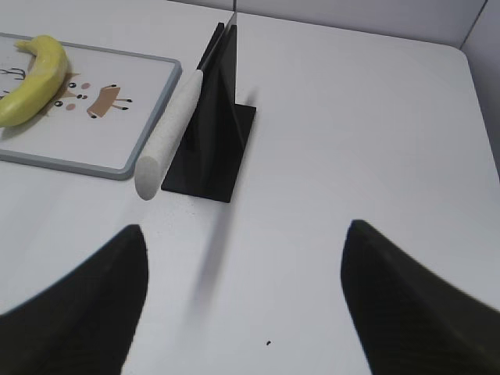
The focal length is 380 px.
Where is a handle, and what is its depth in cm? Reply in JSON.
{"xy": [168, 137], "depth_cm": 26.8}
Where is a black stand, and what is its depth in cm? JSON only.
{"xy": [207, 137], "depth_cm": 38.1}
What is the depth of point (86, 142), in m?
0.450
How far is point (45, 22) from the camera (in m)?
0.605
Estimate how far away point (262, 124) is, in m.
0.494
